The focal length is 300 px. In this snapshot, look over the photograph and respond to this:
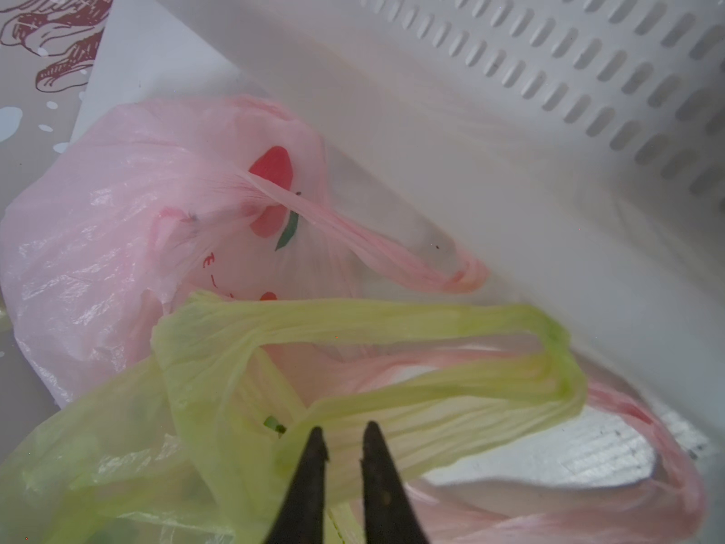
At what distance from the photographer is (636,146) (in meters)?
0.12

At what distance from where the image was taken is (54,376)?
0.24 metres

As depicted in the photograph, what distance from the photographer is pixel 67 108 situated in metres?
0.34

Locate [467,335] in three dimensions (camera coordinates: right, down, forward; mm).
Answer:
(49, 28, 151)

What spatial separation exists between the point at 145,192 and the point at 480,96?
22.1 centimetres

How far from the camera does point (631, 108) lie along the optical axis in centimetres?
12.1

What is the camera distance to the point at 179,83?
0.23 m

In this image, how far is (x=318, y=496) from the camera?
0.07 metres

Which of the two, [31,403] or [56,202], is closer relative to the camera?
[56,202]

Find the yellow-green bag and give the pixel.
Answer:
(86, 471)

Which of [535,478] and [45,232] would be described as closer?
[535,478]

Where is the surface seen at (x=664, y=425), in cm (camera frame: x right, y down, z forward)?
(11.7, 5.6, 13.0)

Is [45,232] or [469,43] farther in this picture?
[45,232]

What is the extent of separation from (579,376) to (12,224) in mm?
375

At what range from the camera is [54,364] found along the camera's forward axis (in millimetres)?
233

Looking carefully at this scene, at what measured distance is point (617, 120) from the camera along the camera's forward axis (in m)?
0.12

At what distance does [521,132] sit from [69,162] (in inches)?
11.29

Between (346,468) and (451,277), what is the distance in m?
0.10
